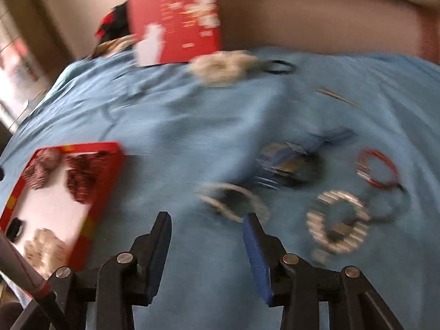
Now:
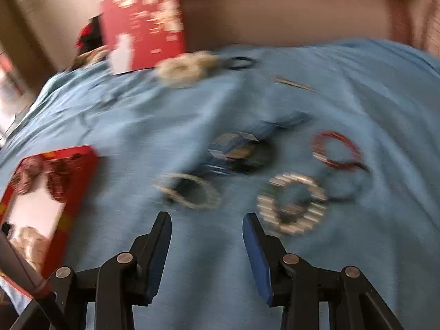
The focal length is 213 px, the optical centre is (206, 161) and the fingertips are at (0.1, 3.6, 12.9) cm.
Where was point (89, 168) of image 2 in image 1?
[116, 167]
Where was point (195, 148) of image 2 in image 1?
[241, 156]
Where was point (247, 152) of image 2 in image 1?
[296, 165]
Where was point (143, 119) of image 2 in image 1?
[177, 118]
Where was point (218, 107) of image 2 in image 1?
[262, 113]
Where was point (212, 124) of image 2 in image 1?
[257, 131]
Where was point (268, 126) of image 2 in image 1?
[316, 140]
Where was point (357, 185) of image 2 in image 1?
[396, 206]
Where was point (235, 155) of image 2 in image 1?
[285, 168]
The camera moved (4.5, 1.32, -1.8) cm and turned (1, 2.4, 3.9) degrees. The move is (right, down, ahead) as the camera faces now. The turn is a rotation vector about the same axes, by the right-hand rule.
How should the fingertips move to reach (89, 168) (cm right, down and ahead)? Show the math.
Same point in image 1: (116, 167)
Lens distortion: too large to triangulate
Estimated depth ≈ 30.1 cm
Right of the camera ≈ -18.5 cm
Down from the camera ≈ 1.0 cm
From the fingertips = (right, down, depth) - fingertips = (-18.5, 1.0, 30.1) - (0.1, 3.6, 12.9) = (-18.6, -2.6, 17.2) cm
Between the fingers? no
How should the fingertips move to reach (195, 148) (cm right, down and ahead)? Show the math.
Same point in image 1: (241, 156)
Lens distortion: small
Corrected for the turn = (241, 156) rotated by (-1, -2.4, -3.9) degrees = (232, 158)
Parallax in x = 232 - 195 = 37 px
Pixels from centre = 232 - 206 = 26 px
Depth = (focal length × move right - pixels from centre × move ahead) / parallax = (213 × 4.5 - 26 × (-1.8)) / 37 = (958.5 - (-46.8)) / 37 = 1005.3 / 37 = 27.2 cm
Right of the camera = (x - centre x) × depth / focal length = (195 - 206) × 27.2 / 213 = -1.4 cm
Down from the camera = (y - centre y) × depth / focal length = (148 - 161) × 27.2 / 213 = -1.7 cm
From the fingertips = (right, down, depth) - fingertips = (-1.4, -1.7, 27.2) - (0.1, 3.6, 12.9) = (-1.5, -5.3, 14.3) cm
Between the fingers? no
